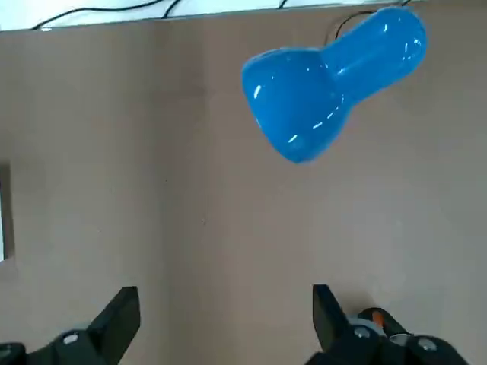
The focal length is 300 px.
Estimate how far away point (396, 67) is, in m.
0.219
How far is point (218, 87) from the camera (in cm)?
53.9
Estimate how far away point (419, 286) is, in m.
0.562
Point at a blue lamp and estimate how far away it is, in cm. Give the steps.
Position in the image: (301, 91)
Edges: (255, 118), (424, 54)
Size in pixels = √((424 − 255)² + (118 − 54)²) = 181 px
True size ≈ 13.3 cm
Depth = focal length × true size ÷ size in pixels = 300 × 13.3 ÷ 181 = 22.0 cm
